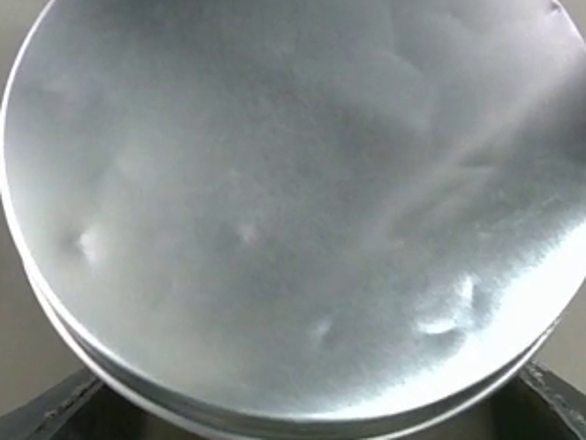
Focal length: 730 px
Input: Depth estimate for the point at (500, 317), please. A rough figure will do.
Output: 4 in
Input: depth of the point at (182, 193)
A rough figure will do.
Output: 4 in
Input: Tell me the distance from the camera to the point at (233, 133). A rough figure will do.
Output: 4 in
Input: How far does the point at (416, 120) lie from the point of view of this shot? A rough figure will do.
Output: 4 in
